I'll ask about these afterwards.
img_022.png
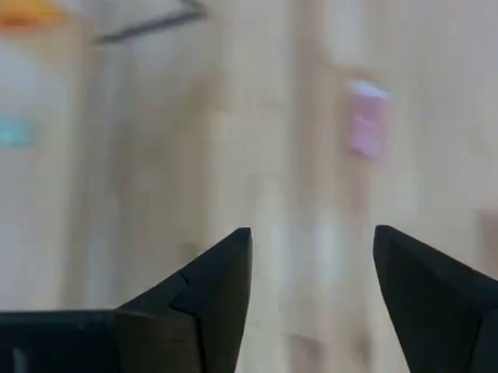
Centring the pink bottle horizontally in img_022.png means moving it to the left.
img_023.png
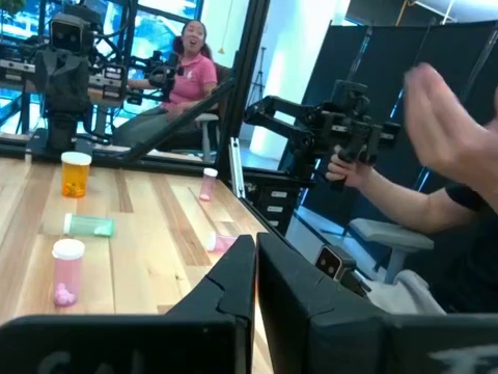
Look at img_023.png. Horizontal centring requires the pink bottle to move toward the right.
